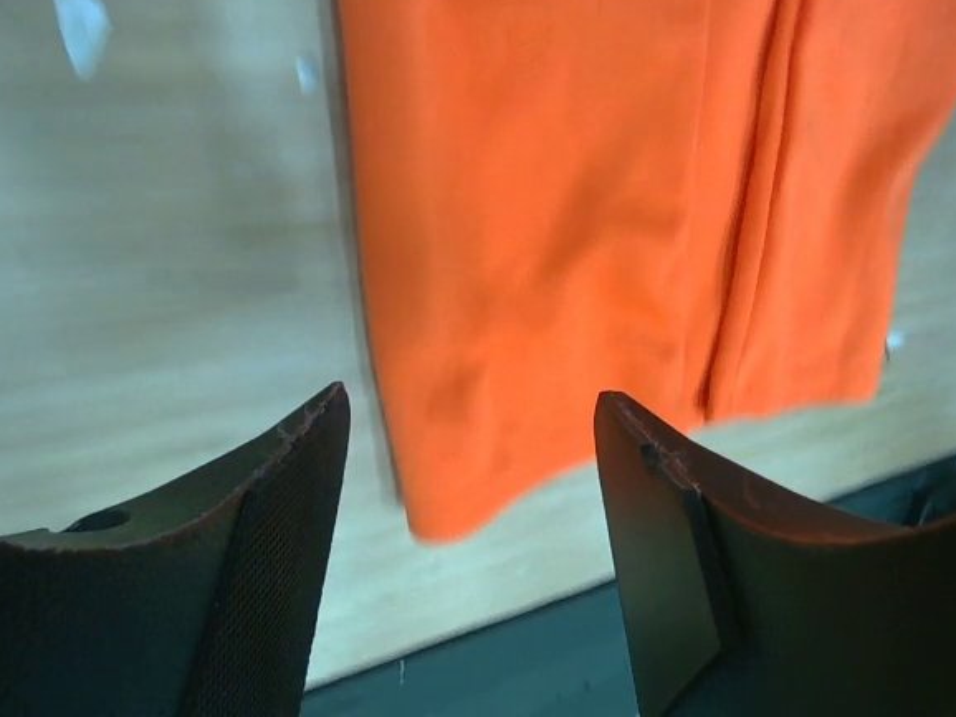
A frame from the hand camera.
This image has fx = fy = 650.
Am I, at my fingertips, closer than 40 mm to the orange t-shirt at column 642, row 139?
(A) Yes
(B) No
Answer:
(B) No
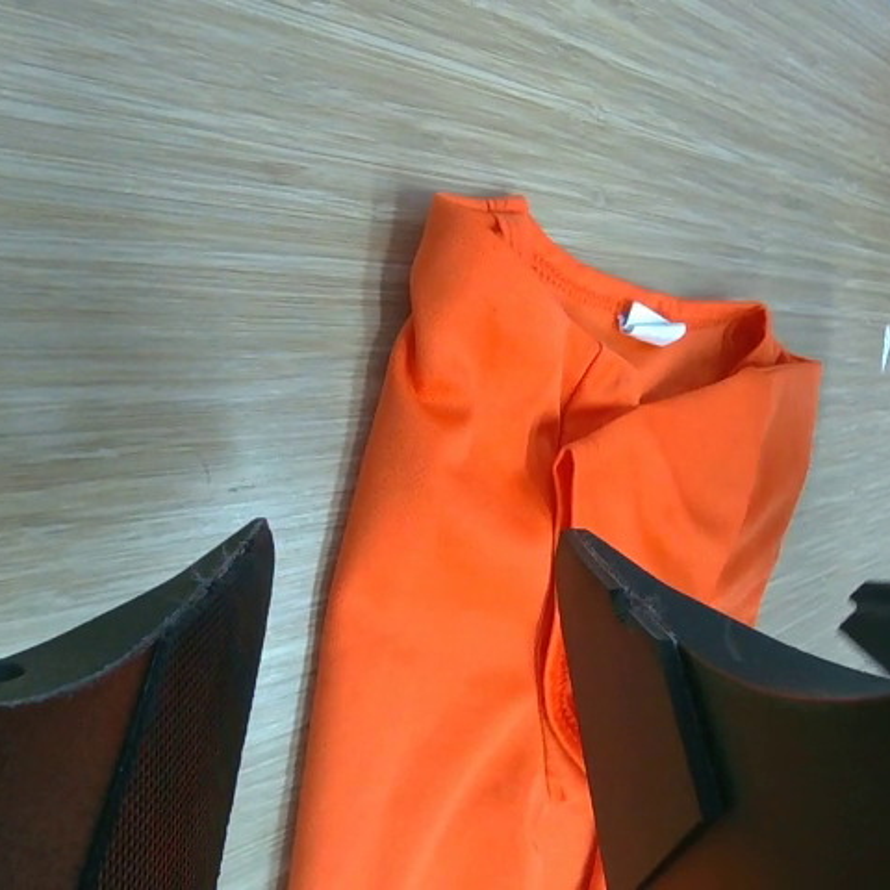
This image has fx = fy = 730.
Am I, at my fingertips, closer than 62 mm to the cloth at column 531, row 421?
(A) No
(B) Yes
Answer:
(A) No
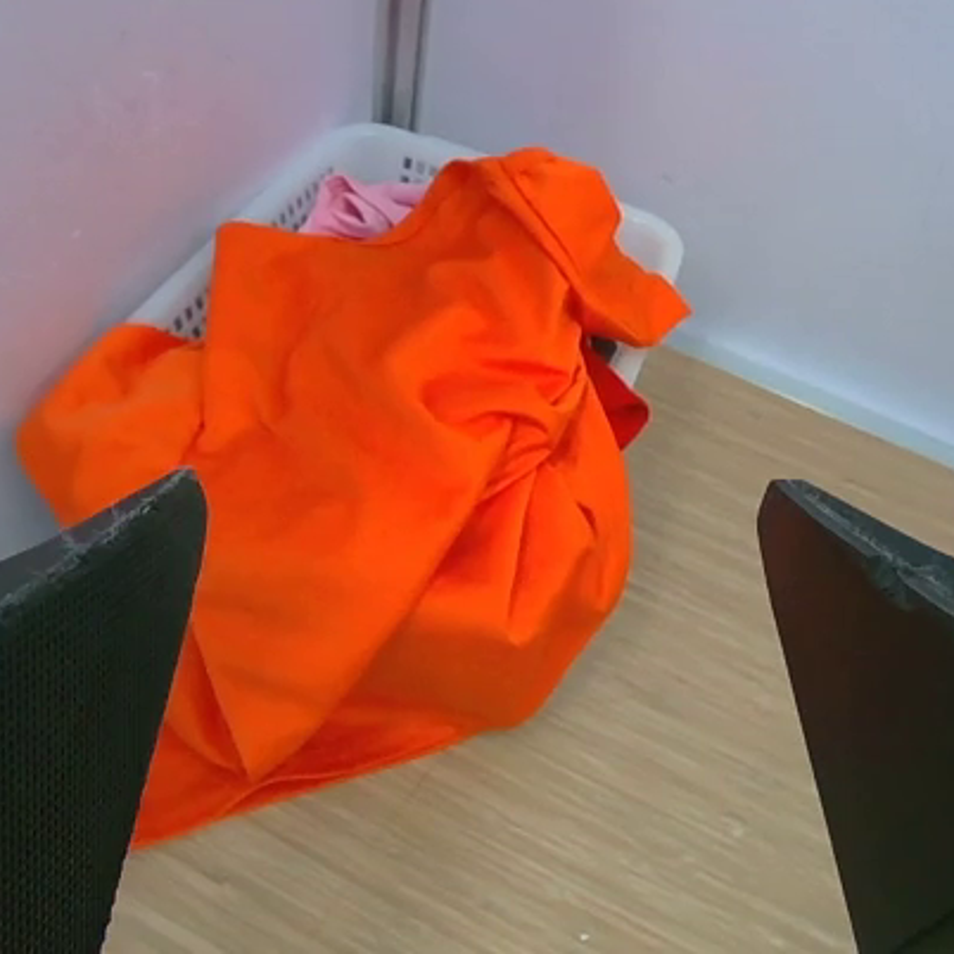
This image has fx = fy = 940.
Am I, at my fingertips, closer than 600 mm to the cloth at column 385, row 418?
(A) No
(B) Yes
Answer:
(B) Yes
